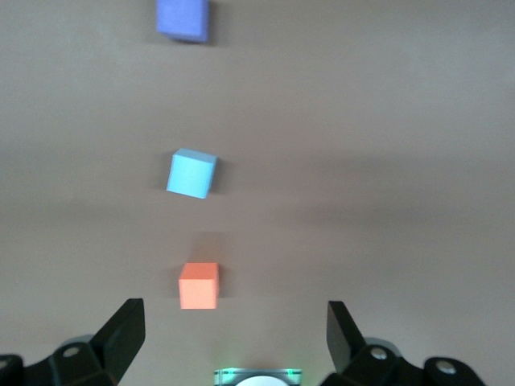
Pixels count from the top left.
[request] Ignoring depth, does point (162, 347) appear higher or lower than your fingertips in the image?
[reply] Point (162, 347) is lower in the image.
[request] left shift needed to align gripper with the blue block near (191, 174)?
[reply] Yes.
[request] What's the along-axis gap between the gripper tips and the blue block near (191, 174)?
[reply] 337 mm ahead.
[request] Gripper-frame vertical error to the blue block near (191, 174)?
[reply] It's 53 mm up.
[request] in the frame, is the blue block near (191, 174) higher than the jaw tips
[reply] Yes.
